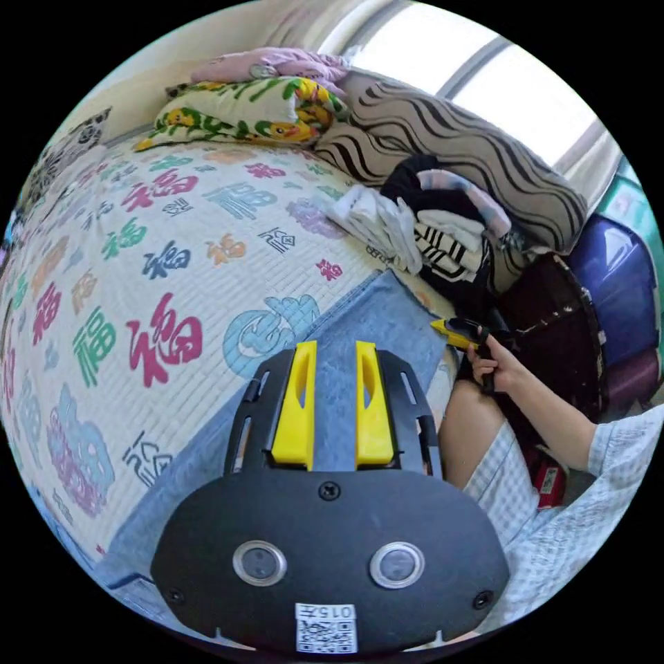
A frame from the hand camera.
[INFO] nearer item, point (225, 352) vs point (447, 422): Point (225, 352)
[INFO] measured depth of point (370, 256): 0.475m
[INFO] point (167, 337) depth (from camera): 0.224m
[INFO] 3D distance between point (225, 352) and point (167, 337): 0.098m
